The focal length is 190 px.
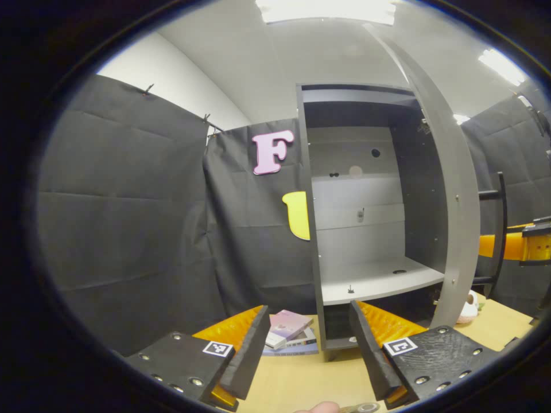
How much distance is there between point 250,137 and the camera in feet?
3.956

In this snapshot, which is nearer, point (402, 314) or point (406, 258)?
point (402, 314)

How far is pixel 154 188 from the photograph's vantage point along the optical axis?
80.0 cm

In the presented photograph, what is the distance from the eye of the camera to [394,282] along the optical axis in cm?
41.1

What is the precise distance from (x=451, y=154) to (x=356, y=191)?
413mm

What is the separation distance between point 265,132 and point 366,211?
92.6 centimetres

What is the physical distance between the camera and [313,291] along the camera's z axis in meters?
0.936

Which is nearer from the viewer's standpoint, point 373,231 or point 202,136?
point 373,231

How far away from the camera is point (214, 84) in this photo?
6.310ft

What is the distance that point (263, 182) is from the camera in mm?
1134

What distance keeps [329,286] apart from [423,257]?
0.359m

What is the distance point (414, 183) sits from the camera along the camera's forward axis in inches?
20.39

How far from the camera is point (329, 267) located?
2.201 ft

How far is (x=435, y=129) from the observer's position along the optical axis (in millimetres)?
319

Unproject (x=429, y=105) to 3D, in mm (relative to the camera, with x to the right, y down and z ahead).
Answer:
(418, -340, 303)

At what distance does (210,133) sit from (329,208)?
3.944 feet

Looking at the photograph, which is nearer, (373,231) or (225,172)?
(373,231)

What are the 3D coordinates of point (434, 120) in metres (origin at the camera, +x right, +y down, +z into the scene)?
(0.425, -0.282, 0.311)

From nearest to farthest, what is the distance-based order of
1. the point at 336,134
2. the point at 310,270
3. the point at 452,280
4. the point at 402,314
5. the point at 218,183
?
the point at 452,280 → the point at 402,314 → the point at 336,134 → the point at 310,270 → the point at 218,183

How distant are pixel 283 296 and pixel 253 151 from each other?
1.062 metres

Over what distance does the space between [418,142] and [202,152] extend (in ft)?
4.143

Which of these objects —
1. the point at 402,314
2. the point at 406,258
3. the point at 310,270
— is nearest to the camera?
the point at 402,314

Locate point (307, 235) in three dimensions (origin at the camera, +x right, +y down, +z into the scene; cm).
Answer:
(18.0, 18.5, 100.5)
